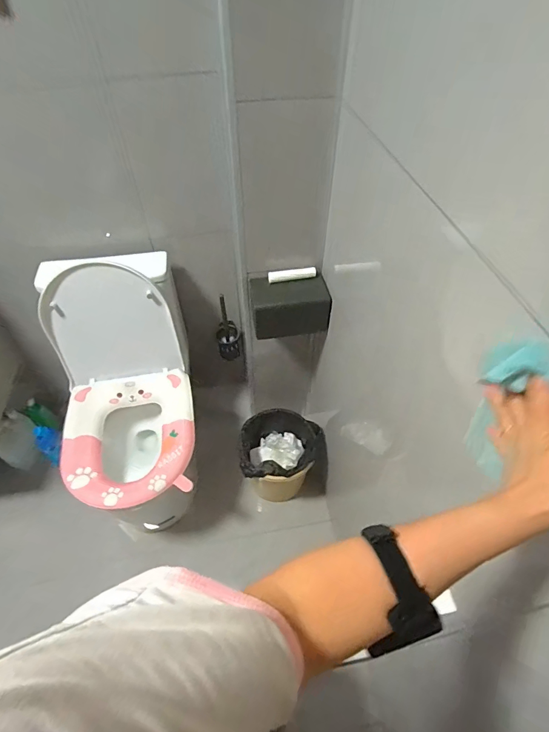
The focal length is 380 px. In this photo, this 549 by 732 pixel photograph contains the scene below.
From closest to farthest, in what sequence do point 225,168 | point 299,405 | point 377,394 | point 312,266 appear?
point 225,168 → point 312,266 → point 377,394 → point 299,405

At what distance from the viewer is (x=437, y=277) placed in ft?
3.49

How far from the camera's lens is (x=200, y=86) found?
1137 millimetres

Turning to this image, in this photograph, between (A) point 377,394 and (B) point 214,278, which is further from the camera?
(B) point 214,278

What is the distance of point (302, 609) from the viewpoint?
272mm

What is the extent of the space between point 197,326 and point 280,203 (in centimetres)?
75.0

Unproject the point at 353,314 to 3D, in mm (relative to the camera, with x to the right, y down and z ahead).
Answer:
(241, -156, 1166)

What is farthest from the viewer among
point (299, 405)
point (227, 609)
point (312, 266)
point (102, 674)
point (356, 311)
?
point (299, 405)

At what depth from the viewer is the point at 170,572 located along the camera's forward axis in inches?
10.20

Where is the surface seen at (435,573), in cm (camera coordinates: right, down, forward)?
(12.3, 15.9, 29.3)

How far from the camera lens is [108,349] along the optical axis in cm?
122.0

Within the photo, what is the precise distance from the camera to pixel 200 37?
1119 millimetres

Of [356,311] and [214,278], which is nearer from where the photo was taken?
[356,311]

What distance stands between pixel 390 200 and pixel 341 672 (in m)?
1.30

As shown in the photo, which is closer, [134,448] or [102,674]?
[102,674]

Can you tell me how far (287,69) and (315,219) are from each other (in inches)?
12.63

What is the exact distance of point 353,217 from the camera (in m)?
0.99

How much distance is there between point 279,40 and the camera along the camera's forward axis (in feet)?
2.25

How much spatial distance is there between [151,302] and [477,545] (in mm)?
1047

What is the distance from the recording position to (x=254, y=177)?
0.87 m

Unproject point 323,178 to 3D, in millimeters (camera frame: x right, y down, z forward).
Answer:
(117, -443, 902)

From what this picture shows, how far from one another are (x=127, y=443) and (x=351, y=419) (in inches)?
30.90

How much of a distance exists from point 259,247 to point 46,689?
958mm
